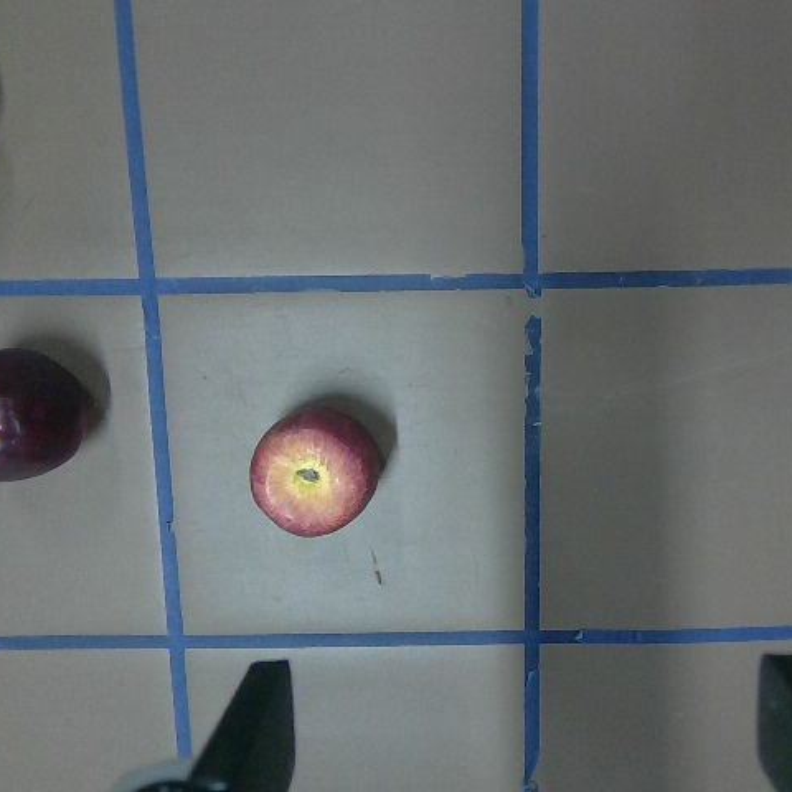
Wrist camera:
How far do I shift left or right to line up with the apple at (315, 469)? No need to be exact.
Answer: left 10 cm
Along the tool's pointing axis, how far past the tip is the apple at (315, 469)? No need to be exact.
Answer: around 27 cm
